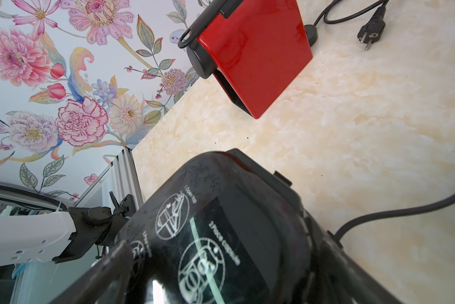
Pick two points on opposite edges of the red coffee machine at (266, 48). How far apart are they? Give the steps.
Actual span ≈ 21.6 cm
Endpoints: (212, 1), (296, 75)
Span in pixels = √((296 - 212)² + (75 - 1)²) = 112 px
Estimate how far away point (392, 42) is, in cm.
33.2
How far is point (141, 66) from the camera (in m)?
0.60
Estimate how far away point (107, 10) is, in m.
0.49
